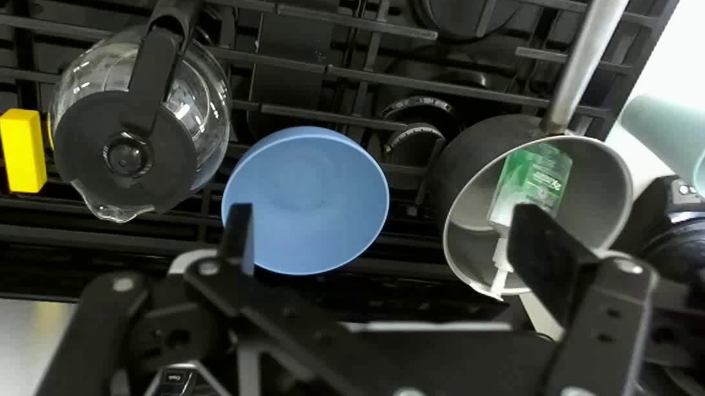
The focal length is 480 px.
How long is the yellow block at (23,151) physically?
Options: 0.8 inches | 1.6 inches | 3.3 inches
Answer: 3.3 inches
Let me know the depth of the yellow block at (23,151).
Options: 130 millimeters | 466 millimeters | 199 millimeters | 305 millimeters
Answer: 466 millimeters
